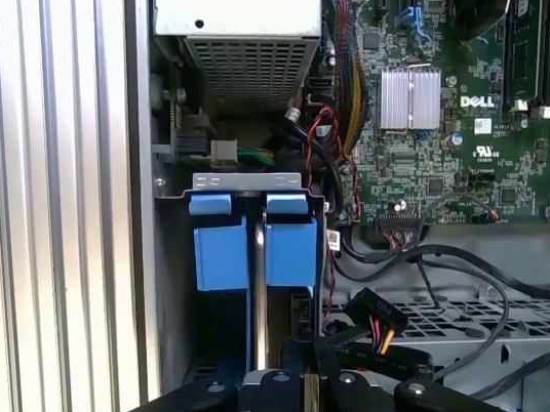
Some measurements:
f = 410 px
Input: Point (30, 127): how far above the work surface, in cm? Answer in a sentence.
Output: Its height is 0.0 cm.
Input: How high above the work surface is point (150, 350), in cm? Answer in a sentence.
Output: It's 16.4 cm up.
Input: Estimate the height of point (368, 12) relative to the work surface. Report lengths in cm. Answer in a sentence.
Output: Its height is 1.6 cm.
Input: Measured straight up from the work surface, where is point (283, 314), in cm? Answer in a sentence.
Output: It's 15.0 cm up.
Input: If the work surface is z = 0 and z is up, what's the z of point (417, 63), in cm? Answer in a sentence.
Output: It's 1.6 cm up.
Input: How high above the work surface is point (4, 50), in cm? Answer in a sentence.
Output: It's 0.0 cm up.
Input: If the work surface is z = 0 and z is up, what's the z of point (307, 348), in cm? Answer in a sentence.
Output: Its height is 17.6 cm.
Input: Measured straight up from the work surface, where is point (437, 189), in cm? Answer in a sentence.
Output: It's 1.6 cm up.
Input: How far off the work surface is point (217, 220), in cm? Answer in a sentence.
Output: Its height is 15.3 cm.
